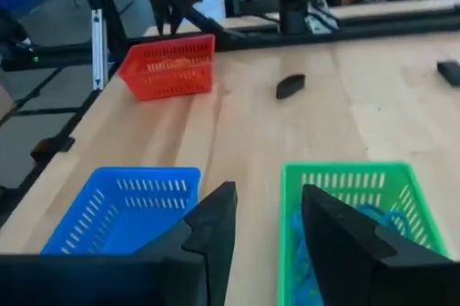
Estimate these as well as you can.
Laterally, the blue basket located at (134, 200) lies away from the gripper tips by 13 centimetres left.
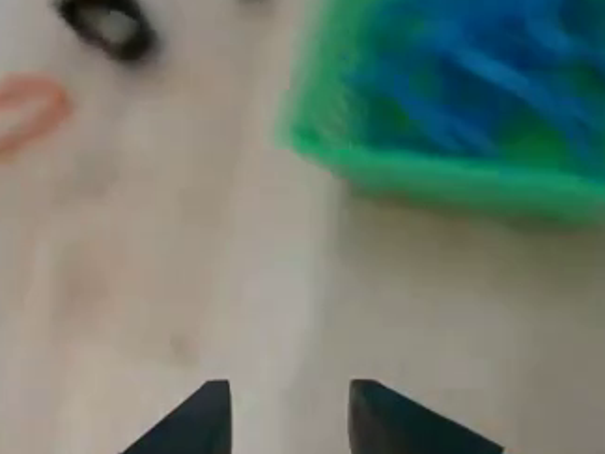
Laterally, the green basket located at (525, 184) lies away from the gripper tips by 7 centimetres right.
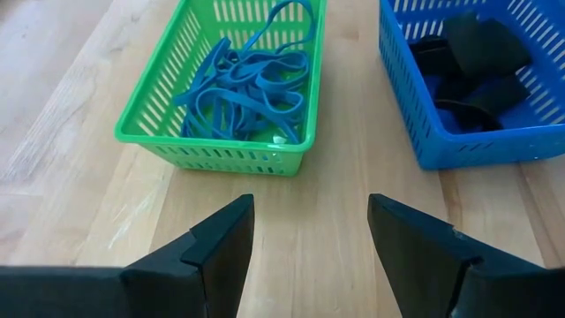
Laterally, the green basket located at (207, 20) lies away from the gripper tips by 8 centimetres left.
